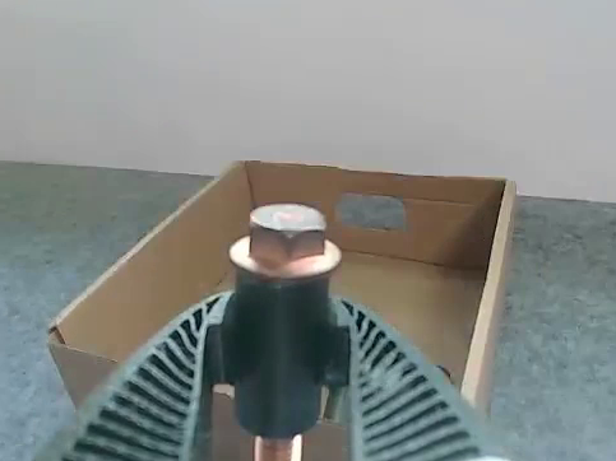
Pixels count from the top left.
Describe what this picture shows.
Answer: Ribbed dark green gripper fingers and a dark cylinder with a hex-headed metal bolt are in front of an open cardboard box on a grey-blue speckled surface, with a plain pale wall behind.
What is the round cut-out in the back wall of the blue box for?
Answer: The box is brown, and its cut-out is oblong.
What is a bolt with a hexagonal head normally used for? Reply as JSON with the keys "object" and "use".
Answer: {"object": "bolt", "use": "fastening parts together"}
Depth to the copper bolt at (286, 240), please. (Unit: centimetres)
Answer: 10.7
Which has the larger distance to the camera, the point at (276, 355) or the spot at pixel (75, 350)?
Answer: spot at pixel (75, 350)
